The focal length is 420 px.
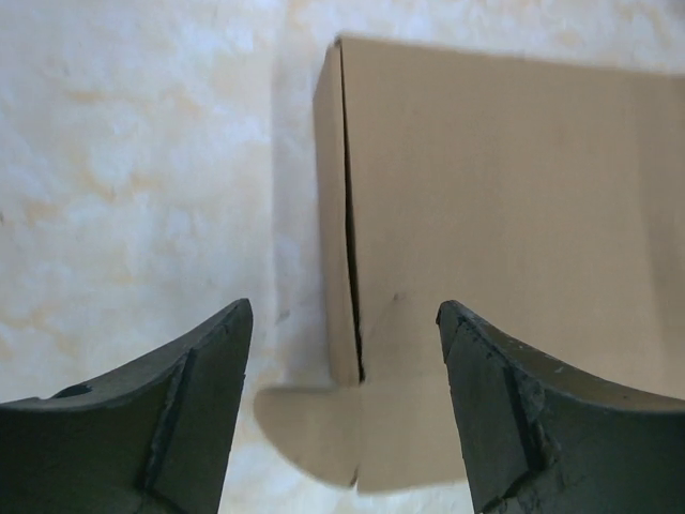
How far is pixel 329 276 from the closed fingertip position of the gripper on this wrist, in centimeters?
9.3

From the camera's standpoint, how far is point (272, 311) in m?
0.253

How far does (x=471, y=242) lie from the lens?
22.2cm

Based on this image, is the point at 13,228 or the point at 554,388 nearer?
the point at 554,388

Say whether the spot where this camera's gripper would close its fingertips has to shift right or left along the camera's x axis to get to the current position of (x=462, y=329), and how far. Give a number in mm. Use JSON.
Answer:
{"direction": "right", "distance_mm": 33}

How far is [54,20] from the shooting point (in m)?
0.245

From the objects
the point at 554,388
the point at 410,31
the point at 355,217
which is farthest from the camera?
the point at 410,31

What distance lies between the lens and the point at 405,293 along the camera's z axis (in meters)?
0.208

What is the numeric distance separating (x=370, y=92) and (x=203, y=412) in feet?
0.588

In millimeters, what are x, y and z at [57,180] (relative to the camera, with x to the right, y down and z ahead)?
(-164, -44, 233)

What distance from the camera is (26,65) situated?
0.238 m

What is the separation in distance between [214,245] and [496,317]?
165mm

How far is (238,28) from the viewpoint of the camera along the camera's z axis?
0.898 ft

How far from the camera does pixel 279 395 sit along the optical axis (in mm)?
247

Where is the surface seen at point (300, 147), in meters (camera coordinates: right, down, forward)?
(-0.031, -0.072, 0.273)

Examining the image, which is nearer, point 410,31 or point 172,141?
point 172,141

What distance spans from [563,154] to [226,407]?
232mm

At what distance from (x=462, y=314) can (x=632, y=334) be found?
175 millimetres

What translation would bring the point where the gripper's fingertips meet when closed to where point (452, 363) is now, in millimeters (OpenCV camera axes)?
(32, 15, -16)

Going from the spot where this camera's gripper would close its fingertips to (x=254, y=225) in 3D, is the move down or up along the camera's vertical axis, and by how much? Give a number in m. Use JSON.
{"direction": "up", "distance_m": 0.039}

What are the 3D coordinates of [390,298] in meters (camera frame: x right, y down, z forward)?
(0.021, 0.020, 0.206)

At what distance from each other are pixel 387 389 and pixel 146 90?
224 mm

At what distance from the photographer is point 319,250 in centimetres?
26.6

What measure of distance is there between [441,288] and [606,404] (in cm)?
15.3

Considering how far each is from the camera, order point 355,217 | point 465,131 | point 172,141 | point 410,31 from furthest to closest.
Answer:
point 410,31 > point 172,141 > point 465,131 > point 355,217

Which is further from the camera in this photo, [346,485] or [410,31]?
[410,31]

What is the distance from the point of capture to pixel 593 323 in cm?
23.6
